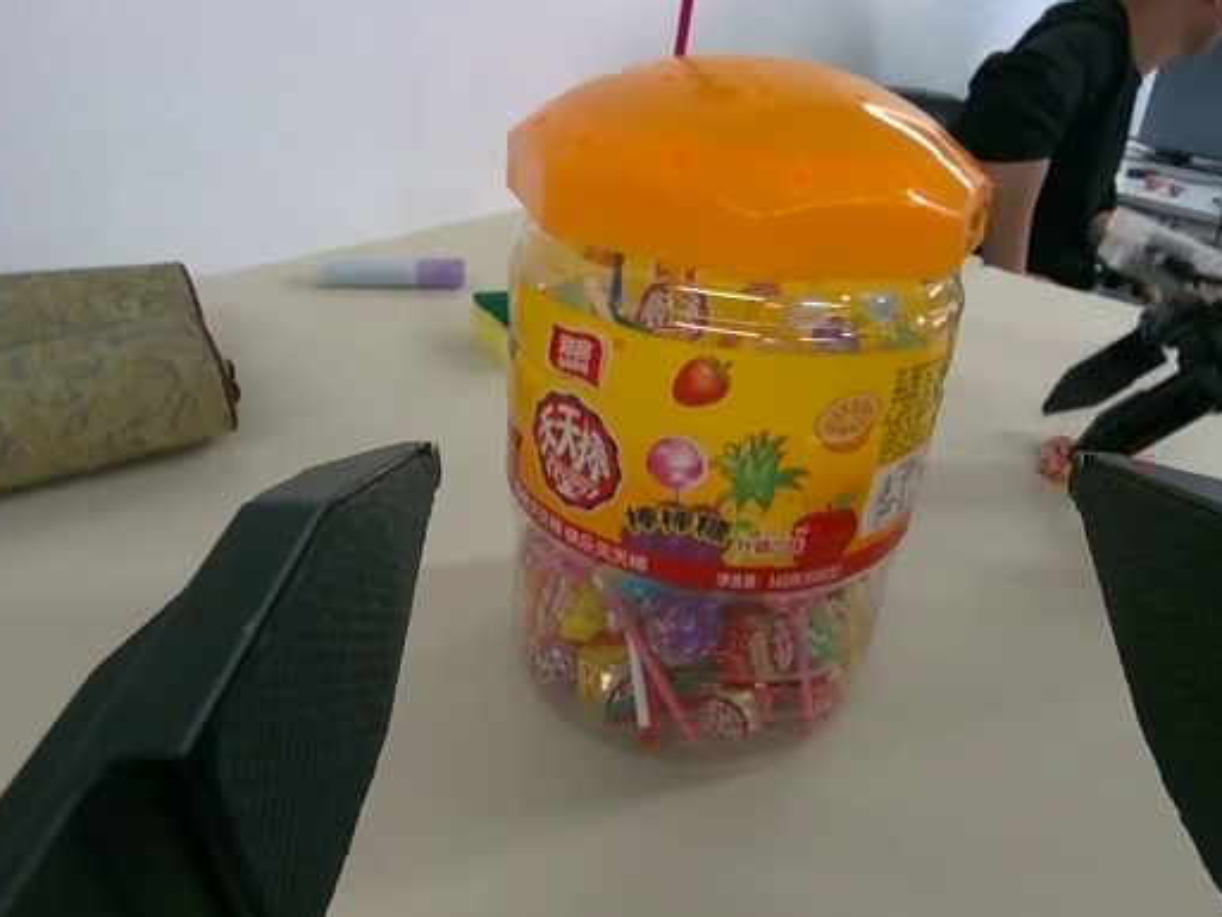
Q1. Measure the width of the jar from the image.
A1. Approximately 4.3in.

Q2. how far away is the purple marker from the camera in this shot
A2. Approximately 23.6in.

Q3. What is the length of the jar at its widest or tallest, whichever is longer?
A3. Approximately 7.2in.

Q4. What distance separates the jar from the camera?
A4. Approximately 7.6in.

